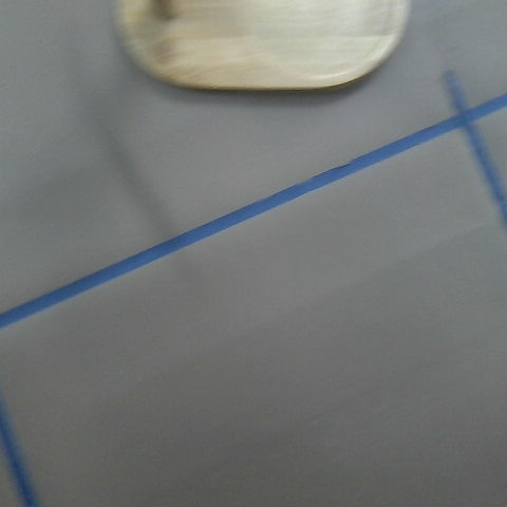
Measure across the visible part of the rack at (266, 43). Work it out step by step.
Actual size ≈ 21.0 cm
Edge pixels: (125, 44), (396, 44)
Size in the image = 396 - 125 = 271 px
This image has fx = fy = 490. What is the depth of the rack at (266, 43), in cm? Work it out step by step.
Distance = focal length × actual size / size in the image = 490 × 21.0 / 271 = 38.0 cm
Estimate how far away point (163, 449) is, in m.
0.351
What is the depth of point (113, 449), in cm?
35.0
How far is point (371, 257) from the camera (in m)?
0.370
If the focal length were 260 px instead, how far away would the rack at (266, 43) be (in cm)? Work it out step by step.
Distance = focal length × actual size / size in the image = 260 × 21.0 / 271 = 20.1 cm
